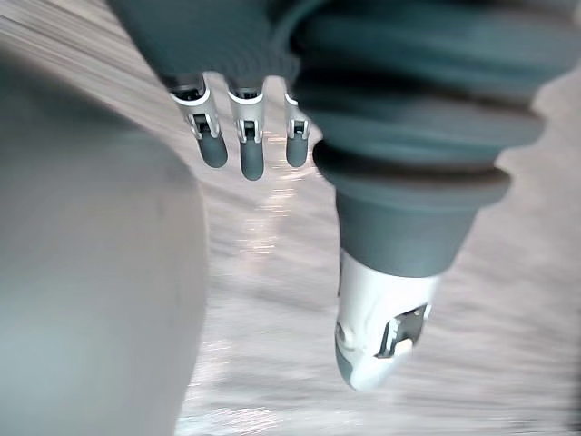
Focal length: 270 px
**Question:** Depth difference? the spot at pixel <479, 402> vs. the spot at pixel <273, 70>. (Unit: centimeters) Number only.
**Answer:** 79.5

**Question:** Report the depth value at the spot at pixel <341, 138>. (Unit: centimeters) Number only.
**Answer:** 6.3

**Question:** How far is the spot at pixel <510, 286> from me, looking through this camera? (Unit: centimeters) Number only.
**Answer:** 95.2

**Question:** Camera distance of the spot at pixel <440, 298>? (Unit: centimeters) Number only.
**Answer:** 80.7

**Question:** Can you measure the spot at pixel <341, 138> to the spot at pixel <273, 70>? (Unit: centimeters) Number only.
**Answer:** 3.0

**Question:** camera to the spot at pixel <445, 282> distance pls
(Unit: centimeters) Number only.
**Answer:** 81.4

